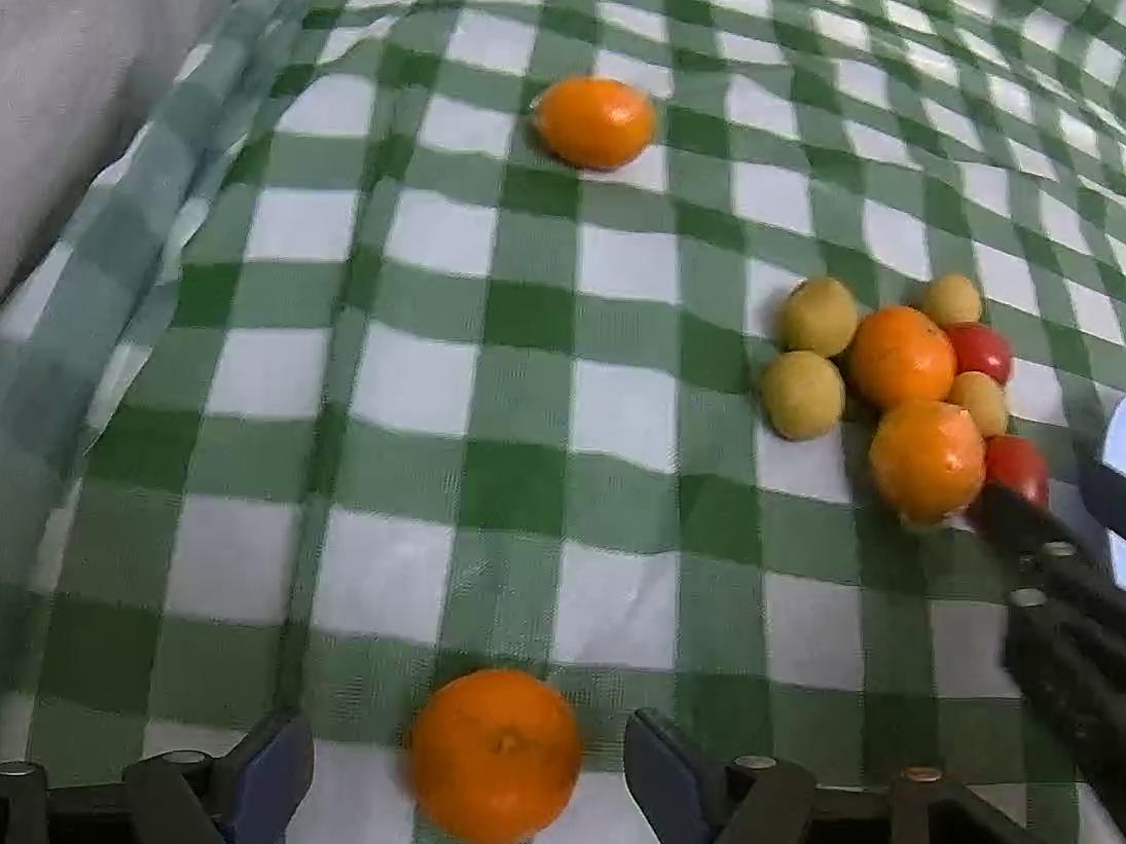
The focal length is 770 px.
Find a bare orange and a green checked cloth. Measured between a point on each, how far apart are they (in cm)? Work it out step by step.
Bare orange: pixel (496, 749), depth ~ 14.9 cm
Green checked cloth: pixel (359, 401), depth ~ 20.3 cm
Gap across the image ~ 8.7 cm
Depth gap = 20.3 - 14.9 = 5.4 cm
Straight-line distance = sqrt(gap across the image**2 + depth gap**2) = sqrt(8.7**2 + 5.4**2) = 10.2 cm
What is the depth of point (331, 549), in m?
0.186
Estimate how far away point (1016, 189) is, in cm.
28.4
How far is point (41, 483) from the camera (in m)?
0.165
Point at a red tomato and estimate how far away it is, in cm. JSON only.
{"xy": [982, 351], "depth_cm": 22.4}
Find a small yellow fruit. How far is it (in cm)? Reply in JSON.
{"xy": [804, 397], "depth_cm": 20.7}
